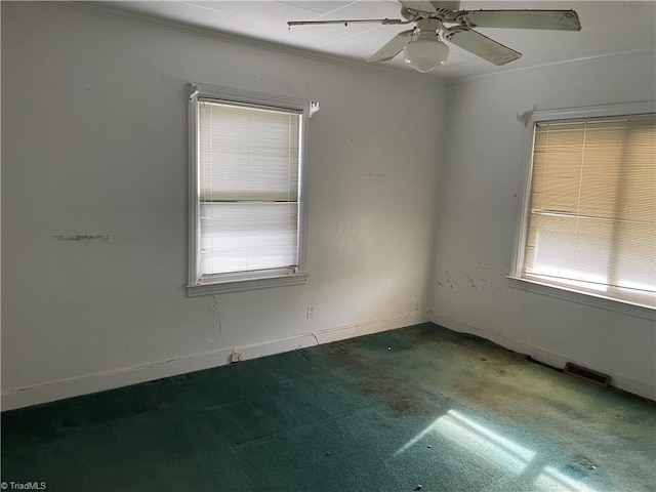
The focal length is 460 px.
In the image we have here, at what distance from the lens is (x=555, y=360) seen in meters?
3.91

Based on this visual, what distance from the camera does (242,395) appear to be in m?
3.19

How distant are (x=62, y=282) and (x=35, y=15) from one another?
1585 millimetres

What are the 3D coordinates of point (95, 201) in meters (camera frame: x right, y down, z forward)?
(-1.50, -0.29, 2.98)

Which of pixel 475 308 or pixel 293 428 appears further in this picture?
pixel 475 308

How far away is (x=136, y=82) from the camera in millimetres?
3051

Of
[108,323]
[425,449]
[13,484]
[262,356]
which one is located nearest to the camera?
[13,484]

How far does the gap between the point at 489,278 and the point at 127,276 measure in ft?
10.4

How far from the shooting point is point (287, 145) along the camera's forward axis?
3748 mm

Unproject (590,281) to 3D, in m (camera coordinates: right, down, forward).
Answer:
(2.10, 0.28, 3.69)

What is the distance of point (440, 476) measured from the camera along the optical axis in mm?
2418

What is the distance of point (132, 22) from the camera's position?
298 cm

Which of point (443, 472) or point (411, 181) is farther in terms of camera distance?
point (411, 181)

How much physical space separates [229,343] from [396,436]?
1539 millimetres

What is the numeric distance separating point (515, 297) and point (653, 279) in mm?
1103

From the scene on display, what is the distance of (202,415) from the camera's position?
2.90m

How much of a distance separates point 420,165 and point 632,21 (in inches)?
86.0

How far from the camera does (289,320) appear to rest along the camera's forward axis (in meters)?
3.99

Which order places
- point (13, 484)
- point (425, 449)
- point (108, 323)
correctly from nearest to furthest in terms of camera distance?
point (13, 484), point (425, 449), point (108, 323)

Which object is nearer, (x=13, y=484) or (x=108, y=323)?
(x=13, y=484)

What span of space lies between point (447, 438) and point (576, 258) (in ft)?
6.42

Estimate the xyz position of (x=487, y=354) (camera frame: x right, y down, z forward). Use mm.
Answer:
(1427, 968, 4141)

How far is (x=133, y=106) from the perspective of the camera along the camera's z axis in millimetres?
3055
